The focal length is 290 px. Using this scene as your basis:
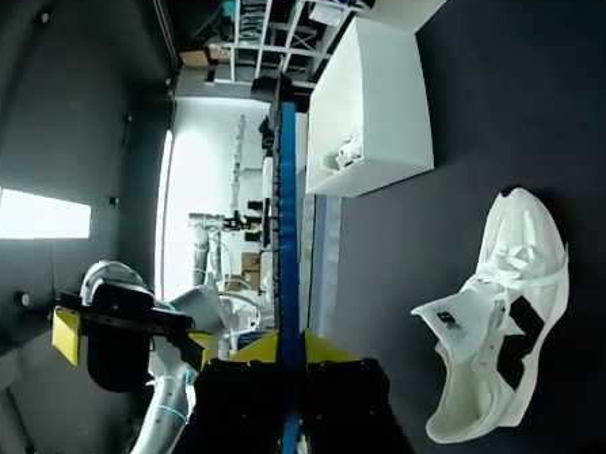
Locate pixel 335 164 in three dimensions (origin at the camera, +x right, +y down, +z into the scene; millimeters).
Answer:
(83, -158, 709)

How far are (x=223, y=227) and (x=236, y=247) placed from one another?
9.120 feet

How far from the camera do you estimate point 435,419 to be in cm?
23.6

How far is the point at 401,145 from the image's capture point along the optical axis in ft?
1.424

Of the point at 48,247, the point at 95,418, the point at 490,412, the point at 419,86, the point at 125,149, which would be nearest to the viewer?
the point at 490,412

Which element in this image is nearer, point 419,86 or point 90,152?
point 419,86

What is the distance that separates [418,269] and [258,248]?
4030 millimetres

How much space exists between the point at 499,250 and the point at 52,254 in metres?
3.756

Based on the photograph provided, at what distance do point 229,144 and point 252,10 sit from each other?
7.518 ft

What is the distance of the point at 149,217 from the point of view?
4252mm

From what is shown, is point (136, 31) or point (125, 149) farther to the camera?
point (125, 149)

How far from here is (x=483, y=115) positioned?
0.327 m

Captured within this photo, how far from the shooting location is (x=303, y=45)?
3.641 meters

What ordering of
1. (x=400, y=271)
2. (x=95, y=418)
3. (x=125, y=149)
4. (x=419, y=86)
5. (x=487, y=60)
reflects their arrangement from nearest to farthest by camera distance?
(x=487, y=60) < (x=419, y=86) < (x=400, y=271) < (x=95, y=418) < (x=125, y=149)

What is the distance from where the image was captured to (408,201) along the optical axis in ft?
1.750

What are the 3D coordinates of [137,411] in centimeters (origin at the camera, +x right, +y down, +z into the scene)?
(-318.7, 361.0, 398.7)

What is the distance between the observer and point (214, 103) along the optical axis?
4.457 meters

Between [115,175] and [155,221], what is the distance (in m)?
1.061

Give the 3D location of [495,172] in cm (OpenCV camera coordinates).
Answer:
(25.9, -7.2, 31.4)

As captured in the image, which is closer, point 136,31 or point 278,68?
point 136,31

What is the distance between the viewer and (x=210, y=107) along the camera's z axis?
14.625 ft

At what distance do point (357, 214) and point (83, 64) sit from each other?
12.472ft

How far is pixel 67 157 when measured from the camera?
8.276ft
